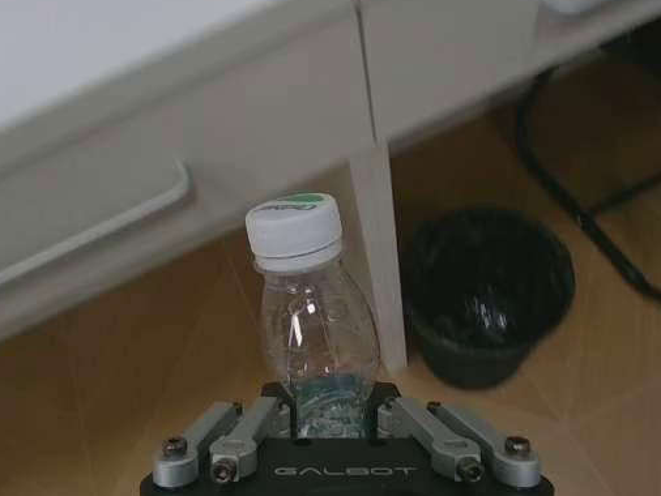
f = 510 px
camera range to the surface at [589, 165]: 110.4 centimetres
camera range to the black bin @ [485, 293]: 91.9 centimetres
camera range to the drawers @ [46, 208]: 31.5 centimetres
